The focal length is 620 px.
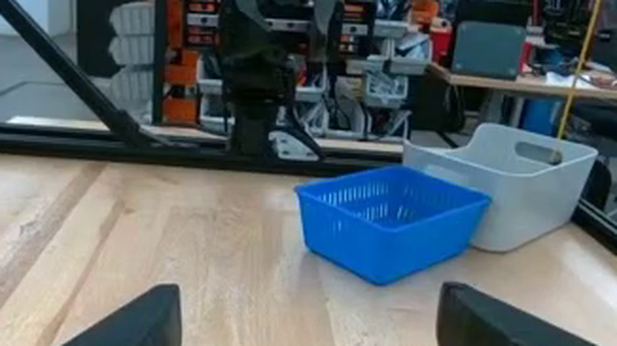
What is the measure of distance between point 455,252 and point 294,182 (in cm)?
22.5

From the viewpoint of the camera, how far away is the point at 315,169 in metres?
0.75

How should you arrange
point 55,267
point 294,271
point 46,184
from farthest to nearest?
point 46,184
point 294,271
point 55,267

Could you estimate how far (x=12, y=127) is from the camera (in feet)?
2.50

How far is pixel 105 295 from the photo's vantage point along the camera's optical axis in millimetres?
434

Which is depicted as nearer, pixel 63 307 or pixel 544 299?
pixel 63 307

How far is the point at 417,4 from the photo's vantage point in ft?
7.86

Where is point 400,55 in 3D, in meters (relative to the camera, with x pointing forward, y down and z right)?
(2.371, -0.440, 0.337)

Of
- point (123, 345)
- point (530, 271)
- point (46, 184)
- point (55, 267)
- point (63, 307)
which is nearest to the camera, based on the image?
point (123, 345)

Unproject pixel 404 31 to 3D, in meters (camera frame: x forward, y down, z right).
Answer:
(2.328, -0.522, 0.344)

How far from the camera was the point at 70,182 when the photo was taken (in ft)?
2.10

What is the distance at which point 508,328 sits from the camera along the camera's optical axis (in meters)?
0.09

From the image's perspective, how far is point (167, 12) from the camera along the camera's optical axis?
267.0 centimetres

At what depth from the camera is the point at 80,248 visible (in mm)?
501

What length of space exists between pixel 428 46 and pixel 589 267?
188.8 cm

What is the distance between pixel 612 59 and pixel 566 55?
0.643ft

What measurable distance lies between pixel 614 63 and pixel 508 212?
2.62m

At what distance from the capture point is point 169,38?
2.72 m

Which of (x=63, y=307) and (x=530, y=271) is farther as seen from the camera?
(x=530, y=271)

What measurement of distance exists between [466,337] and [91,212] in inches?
20.93

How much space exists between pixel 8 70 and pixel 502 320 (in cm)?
444.0

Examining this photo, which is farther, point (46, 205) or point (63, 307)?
point (46, 205)

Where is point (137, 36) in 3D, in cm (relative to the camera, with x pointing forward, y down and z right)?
(278.6, -62.9, -79.7)
